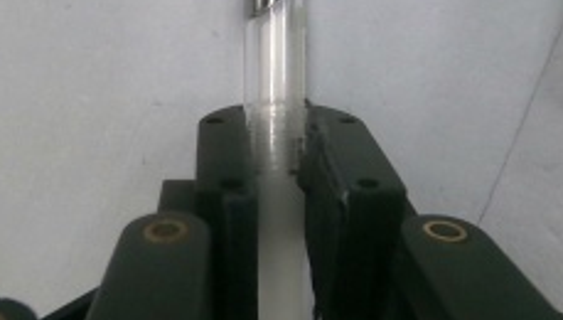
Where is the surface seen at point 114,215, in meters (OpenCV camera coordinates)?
(-0.035, 0.012, 0.108)

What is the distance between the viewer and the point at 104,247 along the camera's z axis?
10.8 cm

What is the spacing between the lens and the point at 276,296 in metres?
0.10

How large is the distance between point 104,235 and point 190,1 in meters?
0.05

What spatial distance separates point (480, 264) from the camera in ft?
0.24

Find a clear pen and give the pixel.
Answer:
(271, 156)

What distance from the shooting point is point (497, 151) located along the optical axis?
108mm

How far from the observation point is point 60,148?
109mm

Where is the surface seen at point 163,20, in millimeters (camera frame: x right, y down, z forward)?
(-24, -28, 110)

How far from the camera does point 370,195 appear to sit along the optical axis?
3.18 inches

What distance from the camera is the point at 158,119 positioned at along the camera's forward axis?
109 millimetres

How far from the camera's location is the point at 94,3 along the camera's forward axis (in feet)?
0.36

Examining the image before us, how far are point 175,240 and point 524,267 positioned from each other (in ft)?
0.23

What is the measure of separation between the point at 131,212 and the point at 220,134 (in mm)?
29

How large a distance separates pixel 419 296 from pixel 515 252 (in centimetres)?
4.5

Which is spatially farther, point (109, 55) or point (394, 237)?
point (109, 55)
